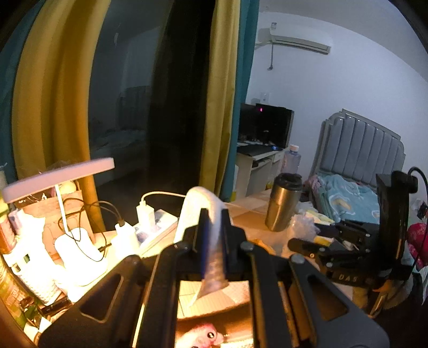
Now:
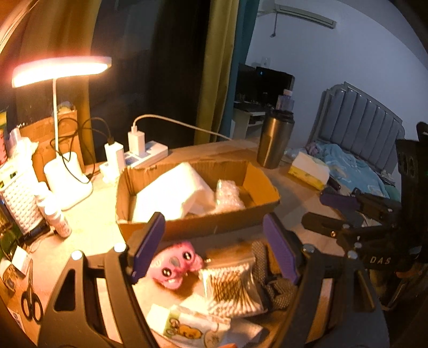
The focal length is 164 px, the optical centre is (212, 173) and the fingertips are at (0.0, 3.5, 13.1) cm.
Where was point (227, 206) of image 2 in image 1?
[241, 287]
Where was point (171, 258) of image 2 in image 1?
[197, 338]
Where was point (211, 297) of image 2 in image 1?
out of view
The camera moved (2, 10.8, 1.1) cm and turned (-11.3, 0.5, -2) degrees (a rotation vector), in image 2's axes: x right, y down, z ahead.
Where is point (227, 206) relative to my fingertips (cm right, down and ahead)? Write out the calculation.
Match in image 1: (241, 287)
Lens distortion: too large to triangulate
Estimated depth ≈ 28.1 cm
Right of the camera = (x - centre x) * depth / focal length = (227 - 212) * 28.1 / 164 = 2.6 cm
Down from the camera = (y - centre y) * depth / focal length = (206 - 173) * 28.1 / 164 = 5.7 cm
From the fingertips = (right, down, depth) - fingertips = (2.6, 5.7, 28.1) - (0.0, 3.5, 13.1) = (2.6, 2.2, 15.0) cm
Would closing now pinch that exact spot? no
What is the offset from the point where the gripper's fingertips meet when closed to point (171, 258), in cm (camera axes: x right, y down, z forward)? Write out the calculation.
Match in image 1: (197, 338)
Lens distortion: too large to triangulate
Estimated depth ≈ 18.4 cm
Right of the camera ≈ -5.3 cm
Down from the camera ≈ 10.9 cm
From the fingertips = (right, down, depth) - fingertips = (-5.3, 10.9, 18.4) - (0.0, 3.5, 13.1) = (-5.3, 7.4, 5.3) cm
Would closing now pinch that exact spot? no
